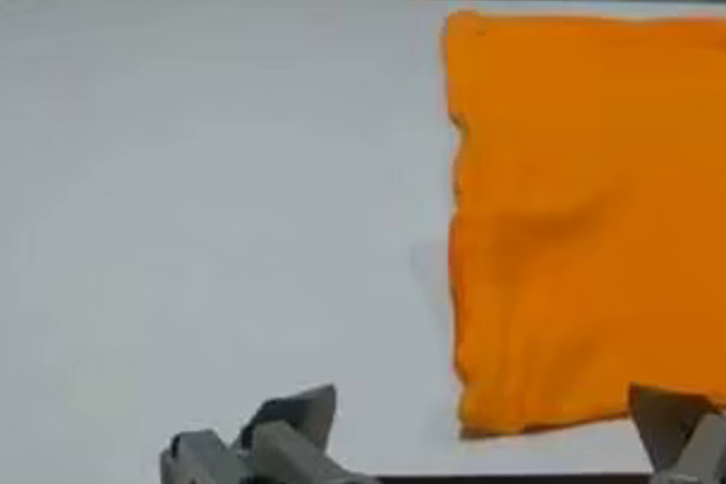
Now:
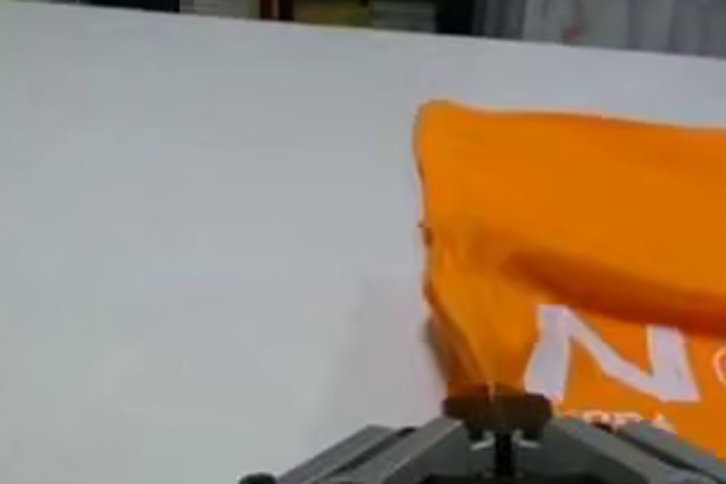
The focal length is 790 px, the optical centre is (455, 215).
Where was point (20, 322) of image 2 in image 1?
[169, 269]
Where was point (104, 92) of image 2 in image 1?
[200, 74]
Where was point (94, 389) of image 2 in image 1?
[232, 316]
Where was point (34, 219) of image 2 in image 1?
[164, 188]
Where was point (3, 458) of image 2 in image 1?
[176, 366]
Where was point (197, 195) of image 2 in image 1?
[289, 161]
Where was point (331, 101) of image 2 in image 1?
[393, 71]
